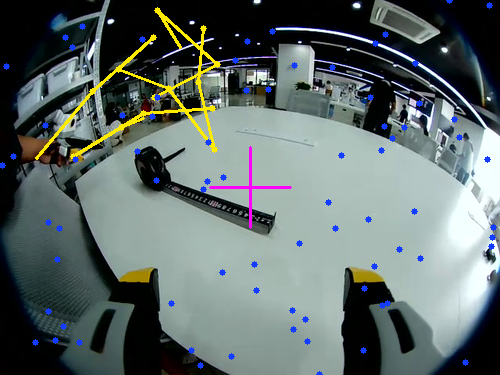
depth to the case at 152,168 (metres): 0.28
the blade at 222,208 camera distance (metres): 0.26
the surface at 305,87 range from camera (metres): 2.84
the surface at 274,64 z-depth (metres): 4.58
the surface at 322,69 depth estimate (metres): 4.64
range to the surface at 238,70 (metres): 5.02
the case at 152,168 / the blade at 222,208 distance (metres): 0.17
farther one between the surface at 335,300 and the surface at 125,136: surface at 125,136
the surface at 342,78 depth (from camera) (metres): 4.52
